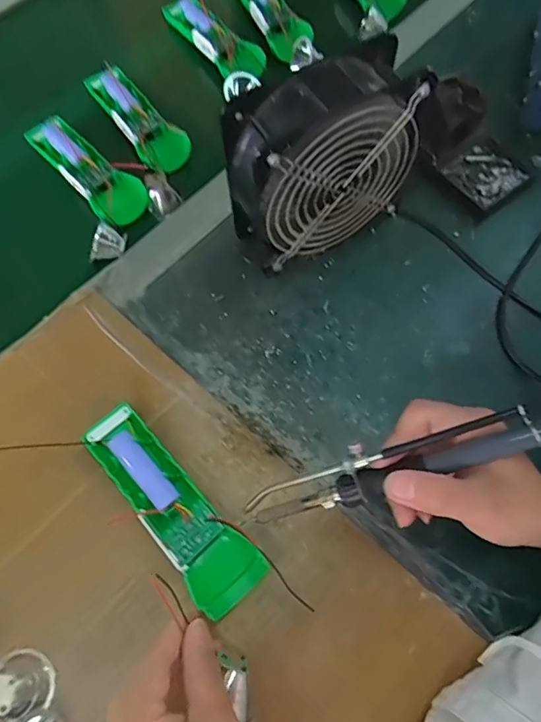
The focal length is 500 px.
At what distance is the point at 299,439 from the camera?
388 millimetres

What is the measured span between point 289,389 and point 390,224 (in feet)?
0.59

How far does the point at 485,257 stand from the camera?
0.44 meters

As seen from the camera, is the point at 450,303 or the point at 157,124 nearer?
the point at 450,303

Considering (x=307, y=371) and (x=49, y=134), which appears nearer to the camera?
(x=307, y=371)

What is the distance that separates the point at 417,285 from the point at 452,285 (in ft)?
0.10

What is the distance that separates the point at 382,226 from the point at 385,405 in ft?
0.55

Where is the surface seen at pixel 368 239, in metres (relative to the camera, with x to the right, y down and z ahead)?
(0.088, -0.109, 0.451)

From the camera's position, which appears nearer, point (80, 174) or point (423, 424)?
point (423, 424)

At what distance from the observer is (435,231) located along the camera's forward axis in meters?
0.45

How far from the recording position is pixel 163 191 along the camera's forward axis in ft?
1.50

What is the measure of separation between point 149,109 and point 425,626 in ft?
1.62

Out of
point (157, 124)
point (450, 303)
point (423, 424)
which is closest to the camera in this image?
point (423, 424)

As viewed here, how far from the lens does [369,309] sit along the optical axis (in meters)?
0.43

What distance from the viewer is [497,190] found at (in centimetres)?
44.8

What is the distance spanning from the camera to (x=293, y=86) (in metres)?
0.33

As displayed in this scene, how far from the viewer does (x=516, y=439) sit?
0.27 m

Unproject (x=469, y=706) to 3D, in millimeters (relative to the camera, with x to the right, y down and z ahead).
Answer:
(105, 182, 265)

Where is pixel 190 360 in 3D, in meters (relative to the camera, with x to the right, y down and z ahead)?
(-0.065, 0.000, 0.413)

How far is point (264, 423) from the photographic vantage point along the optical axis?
0.39 metres

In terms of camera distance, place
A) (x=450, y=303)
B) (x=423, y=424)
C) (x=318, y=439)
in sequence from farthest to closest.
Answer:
(x=450, y=303), (x=318, y=439), (x=423, y=424)

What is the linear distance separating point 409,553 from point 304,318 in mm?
199
